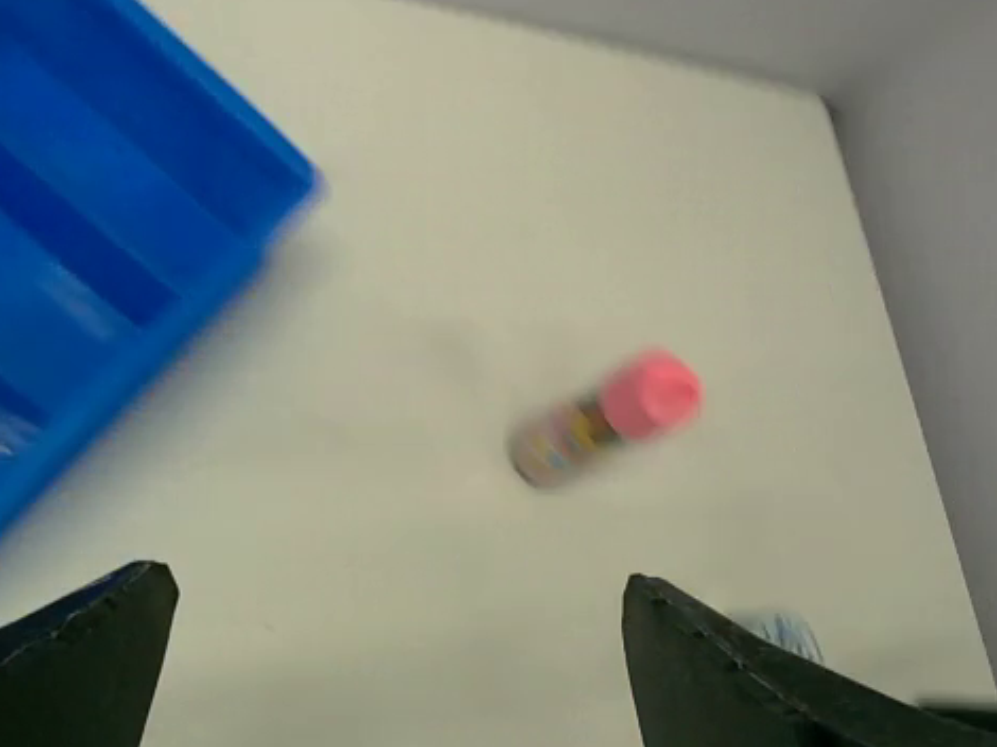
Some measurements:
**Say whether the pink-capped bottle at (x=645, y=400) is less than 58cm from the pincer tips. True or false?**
true

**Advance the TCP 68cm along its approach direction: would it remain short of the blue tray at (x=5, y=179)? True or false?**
false

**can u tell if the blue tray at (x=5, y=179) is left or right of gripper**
That's left.

